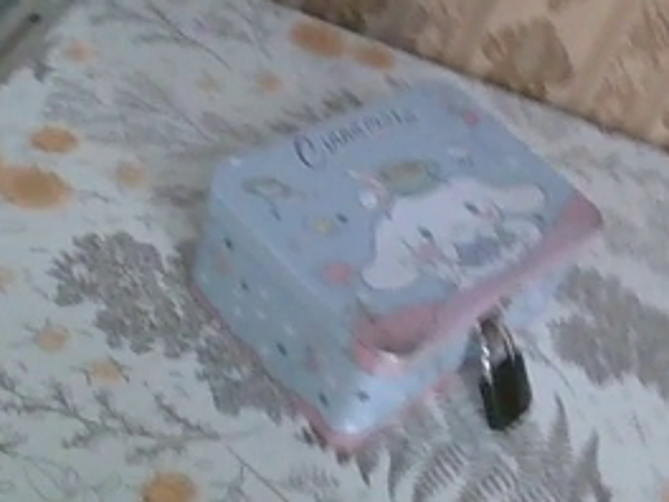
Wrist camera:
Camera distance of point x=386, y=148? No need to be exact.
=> 50cm
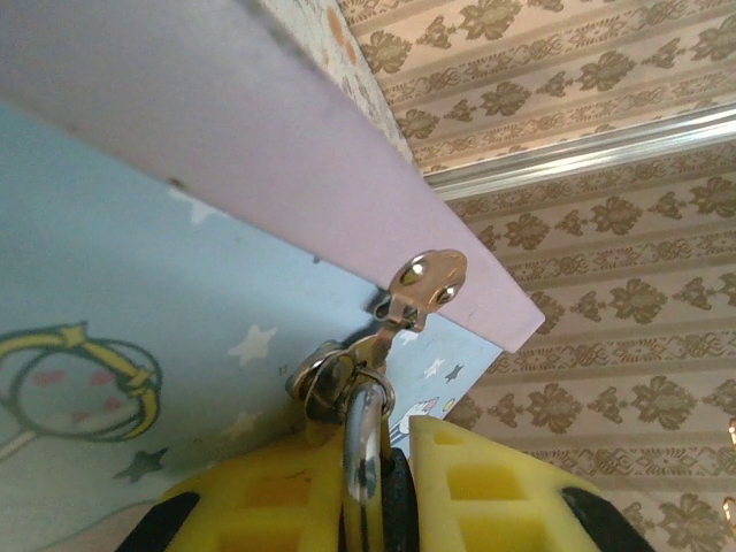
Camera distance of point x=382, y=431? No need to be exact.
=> 7cm
